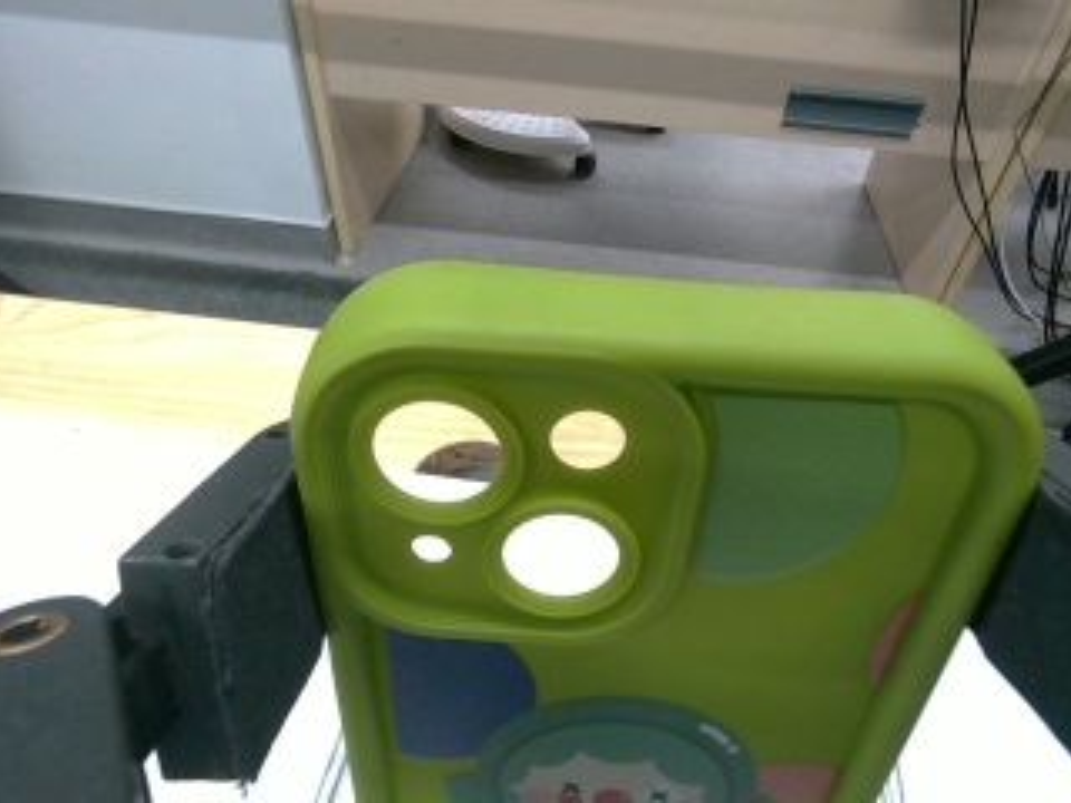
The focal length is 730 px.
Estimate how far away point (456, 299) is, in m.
0.071
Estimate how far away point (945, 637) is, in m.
0.083
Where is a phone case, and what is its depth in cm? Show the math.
Position in the image: (647, 623)
Edges: (309, 531), (1009, 531)
Size in the image = 1009 - 309 = 700 px
Real size ≈ 7.4 cm
Depth = focal length × real size / size in the image = 730 × 7.4 / 700 = 7.7 cm
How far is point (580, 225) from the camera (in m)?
1.628
